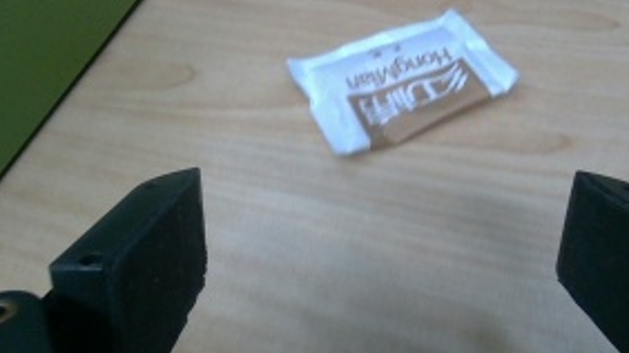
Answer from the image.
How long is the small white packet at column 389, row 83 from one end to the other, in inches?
2.7 in
